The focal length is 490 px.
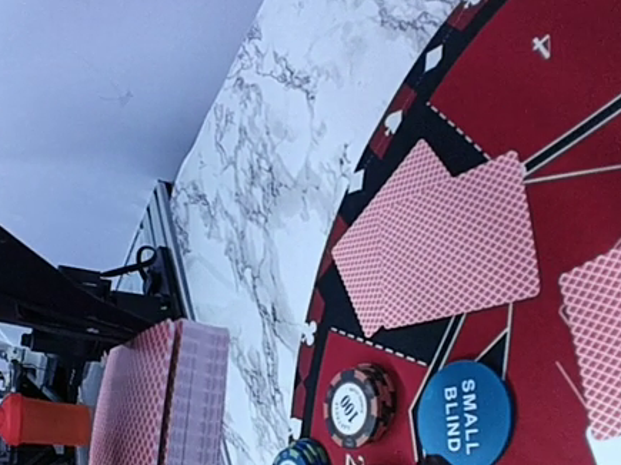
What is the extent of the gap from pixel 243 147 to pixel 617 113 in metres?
0.326

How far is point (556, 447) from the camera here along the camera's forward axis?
0.513 feet

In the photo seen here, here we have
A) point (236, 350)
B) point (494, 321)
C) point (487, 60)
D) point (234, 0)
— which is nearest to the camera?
point (494, 321)

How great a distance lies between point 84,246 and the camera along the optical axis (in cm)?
69.0

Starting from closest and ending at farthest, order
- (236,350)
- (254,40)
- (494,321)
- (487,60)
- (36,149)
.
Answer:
1. (494,321)
2. (487,60)
3. (236,350)
4. (254,40)
5. (36,149)

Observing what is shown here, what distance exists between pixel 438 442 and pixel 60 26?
52.1 centimetres

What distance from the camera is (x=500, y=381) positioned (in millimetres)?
181

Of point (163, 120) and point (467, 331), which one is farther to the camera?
point (163, 120)

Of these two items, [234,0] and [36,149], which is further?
[36,149]

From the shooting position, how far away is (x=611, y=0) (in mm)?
166

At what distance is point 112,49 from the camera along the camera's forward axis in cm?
49.6

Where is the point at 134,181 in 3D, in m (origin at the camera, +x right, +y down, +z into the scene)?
(-0.237, -0.070, 0.636)

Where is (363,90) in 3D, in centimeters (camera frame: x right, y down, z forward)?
(3.5, -9.0, 30.4)

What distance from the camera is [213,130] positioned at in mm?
501

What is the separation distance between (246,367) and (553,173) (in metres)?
0.255

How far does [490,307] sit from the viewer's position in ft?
0.648

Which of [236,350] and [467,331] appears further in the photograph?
[236,350]

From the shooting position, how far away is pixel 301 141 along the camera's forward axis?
354mm

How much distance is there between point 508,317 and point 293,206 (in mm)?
190

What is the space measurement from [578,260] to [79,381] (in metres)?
0.924

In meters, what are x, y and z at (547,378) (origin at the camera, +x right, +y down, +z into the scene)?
(0.091, 0.054, 0.168)

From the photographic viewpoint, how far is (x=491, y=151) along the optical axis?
21.2 cm

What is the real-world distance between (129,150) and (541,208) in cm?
53.6
